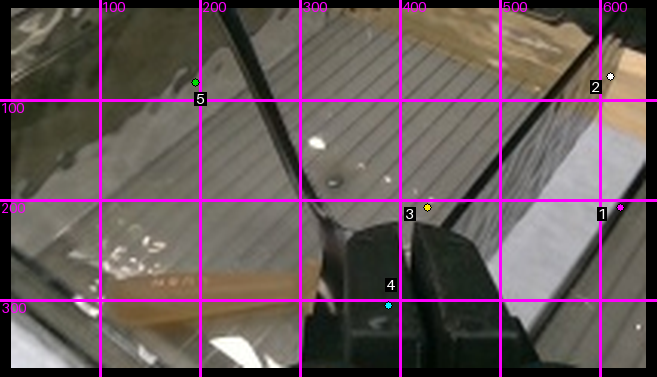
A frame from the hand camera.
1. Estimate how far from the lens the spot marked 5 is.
12.1 in
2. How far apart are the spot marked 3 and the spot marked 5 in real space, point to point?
4.7 in
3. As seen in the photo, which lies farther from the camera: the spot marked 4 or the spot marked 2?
the spot marked 2
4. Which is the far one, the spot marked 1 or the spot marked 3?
the spot marked 3
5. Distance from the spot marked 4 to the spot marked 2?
10.6 in
